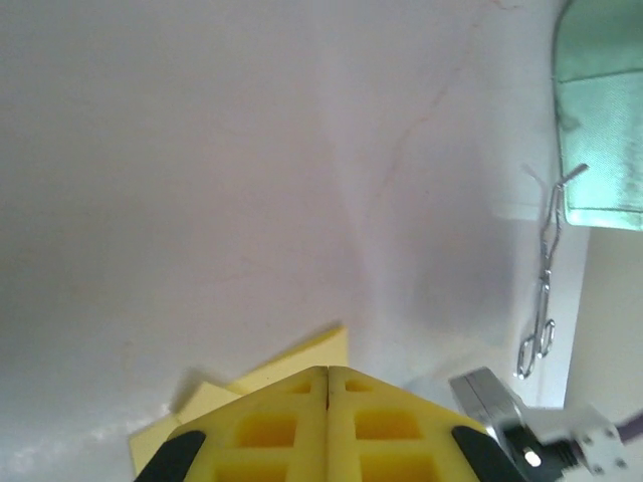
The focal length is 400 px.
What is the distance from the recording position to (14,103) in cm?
8.9

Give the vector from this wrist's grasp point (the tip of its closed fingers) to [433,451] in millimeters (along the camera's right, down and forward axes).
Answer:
(15, -3, -35)

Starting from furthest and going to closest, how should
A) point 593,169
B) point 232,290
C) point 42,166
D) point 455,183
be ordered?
1. point 593,169
2. point 455,183
3. point 232,290
4. point 42,166

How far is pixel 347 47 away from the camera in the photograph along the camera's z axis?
6.44 inches

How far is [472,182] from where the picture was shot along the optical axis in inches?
10.68

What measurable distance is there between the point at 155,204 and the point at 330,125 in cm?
7.9

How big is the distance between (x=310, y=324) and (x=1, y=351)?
0.346 feet

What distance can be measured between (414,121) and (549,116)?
0.252m

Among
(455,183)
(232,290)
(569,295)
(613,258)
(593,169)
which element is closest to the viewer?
(232,290)

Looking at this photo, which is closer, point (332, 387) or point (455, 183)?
point (332, 387)

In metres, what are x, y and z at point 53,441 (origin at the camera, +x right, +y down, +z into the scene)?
(-0.071, 0.053, 0.104)

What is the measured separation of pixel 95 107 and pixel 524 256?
0.381m

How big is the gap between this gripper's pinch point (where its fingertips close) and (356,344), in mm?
105

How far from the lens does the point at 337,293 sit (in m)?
0.180

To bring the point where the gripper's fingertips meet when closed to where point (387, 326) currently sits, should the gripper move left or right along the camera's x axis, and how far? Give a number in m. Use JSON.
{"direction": "right", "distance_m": 0.034}

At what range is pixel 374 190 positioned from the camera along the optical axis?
0.623ft

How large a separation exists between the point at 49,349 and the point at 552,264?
47.0cm

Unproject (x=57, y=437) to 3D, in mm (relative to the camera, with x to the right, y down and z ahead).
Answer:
(-70, 52, 104)

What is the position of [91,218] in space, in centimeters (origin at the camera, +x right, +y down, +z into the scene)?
(-6.1, -0.6, 10.3)

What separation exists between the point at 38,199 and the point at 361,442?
0.300 ft

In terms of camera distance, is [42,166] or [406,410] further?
[42,166]

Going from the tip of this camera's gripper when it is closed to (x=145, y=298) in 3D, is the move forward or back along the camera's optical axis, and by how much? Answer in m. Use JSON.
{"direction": "forward", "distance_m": 0.023}

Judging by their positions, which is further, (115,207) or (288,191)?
(288,191)

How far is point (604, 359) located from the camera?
646mm

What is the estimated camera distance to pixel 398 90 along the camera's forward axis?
194mm

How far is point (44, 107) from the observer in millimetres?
93

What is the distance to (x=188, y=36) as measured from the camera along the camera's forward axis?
115mm
